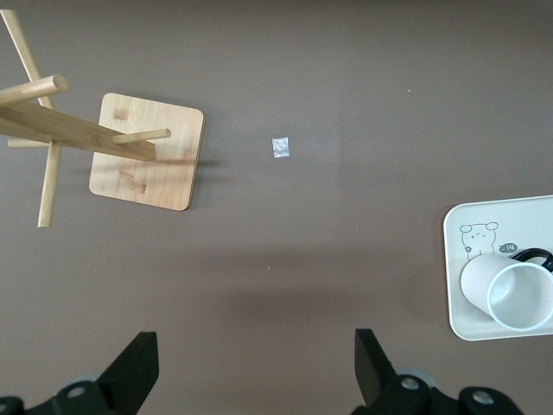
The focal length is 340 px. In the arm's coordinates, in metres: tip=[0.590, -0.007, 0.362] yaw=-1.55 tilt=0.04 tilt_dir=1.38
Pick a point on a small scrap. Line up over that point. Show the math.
Small scrap: pixel (281, 148)
Going straight down, the gripper lands at: (281, 231)
Offset right in the picture ≈ 0.002 m
Offset up in the picture ≈ 0.131 m
Picture right, in the arm's axes = (cos(yaw), sin(yaw)) = (cos(-1.55), sin(-1.55)) = (0.021, -1.000)
Picture up, in the arm's axes = (-sin(yaw), cos(yaw)) = (1.000, 0.021)
Move = offset right · picture right + offset up · picture up = 0.002 · (0.021, -1.000) + 0.131 · (1.000, 0.021) = (0.131, 0.001) m
Target = tip + move = (0.590, -0.007) + (0.131, 0.001) = (0.721, -0.006) m
Length of the move = √(0.131² + 0.001²) = 0.131 m
Lined up before moving (within 0.02 m)? 0.131 ≥ 0.02, so no
